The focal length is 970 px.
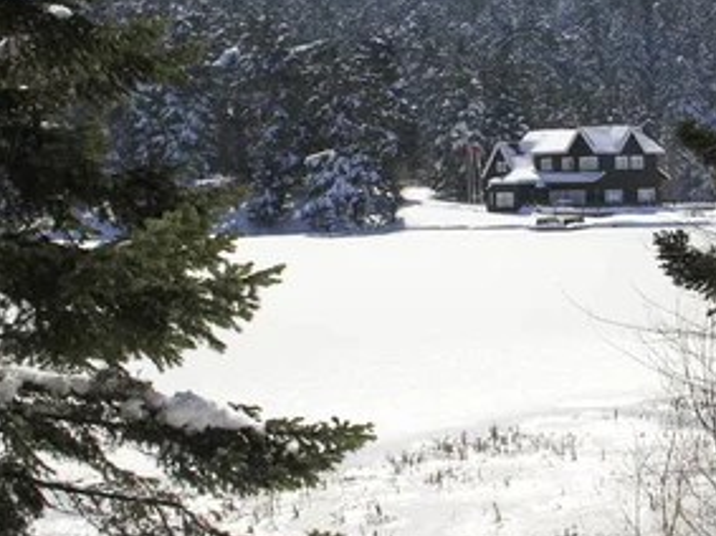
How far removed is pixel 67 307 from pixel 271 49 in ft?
211

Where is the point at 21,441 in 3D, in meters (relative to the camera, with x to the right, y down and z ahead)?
(-1.44, 0.75, 4.55)

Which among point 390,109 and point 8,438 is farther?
point 390,109

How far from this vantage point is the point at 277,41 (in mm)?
66475

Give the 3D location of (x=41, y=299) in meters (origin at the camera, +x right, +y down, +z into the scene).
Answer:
(-1.23, 0.12, 4.12)

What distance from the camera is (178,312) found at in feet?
13.4

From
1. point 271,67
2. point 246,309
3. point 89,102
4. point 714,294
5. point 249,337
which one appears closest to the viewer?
point 246,309

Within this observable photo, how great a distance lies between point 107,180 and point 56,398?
110 centimetres

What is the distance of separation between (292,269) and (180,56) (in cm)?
3804

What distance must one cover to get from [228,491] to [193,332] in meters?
1.17

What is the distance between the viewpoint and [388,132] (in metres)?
64.4

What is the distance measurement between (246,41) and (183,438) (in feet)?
217

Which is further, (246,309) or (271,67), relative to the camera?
(271,67)

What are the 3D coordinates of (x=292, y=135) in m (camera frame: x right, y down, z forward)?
(-4.08, -8.59, 64.09)

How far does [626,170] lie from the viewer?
247 feet

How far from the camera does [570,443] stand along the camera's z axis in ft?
49.4

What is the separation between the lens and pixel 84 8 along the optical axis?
6.17 m

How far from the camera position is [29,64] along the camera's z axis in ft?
17.8

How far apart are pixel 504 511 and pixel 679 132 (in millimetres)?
5194

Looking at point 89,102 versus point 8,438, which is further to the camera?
point 89,102

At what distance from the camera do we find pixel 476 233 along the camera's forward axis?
54.6m

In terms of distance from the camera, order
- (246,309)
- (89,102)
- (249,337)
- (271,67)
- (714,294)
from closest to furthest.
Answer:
1. (246,309)
2. (89,102)
3. (714,294)
4. (249,337)
5. (271,67)

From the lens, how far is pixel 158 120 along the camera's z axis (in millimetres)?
65620
